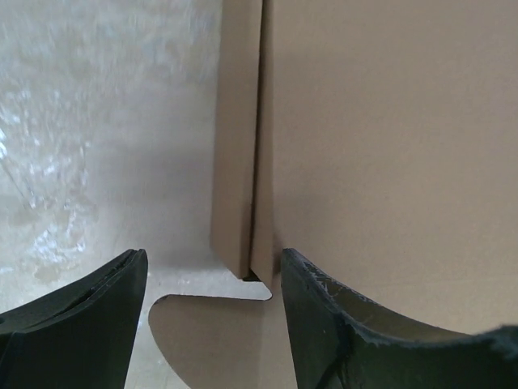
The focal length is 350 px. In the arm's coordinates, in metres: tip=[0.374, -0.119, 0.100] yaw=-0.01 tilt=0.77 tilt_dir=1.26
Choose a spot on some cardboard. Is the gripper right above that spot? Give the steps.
Cardboard: at (409, 173)
Where the gripper would land: (181, 222)
Error right in the image ~ 0.121 m
Error up in the image ~ 0.034 m
Image right, in the arm's axes = (cos(yaw), sin(yaw)) = (cos(-0.01), sin(-0.01)) = (1.000, -0.010)
Image up, in the arm's axes = (-sin(yaw), cos(yaw)) = (0.010, 1.000)
Move = error right * image right + error up * image up = 0.121 * (1.000, -0.010) + 0.034 * (0.010, 1.000) = (0.121, 0.033) m
Target = tip + move = (0.374, -0.119) + (0.121, 0.033) = (0.495, -0.086) m
Distance to move = sqrt(0.121**2 + 0.033**2) = 0.125 m
Lined up (within 0.02 m)? 0.125 >= 0.02, so no
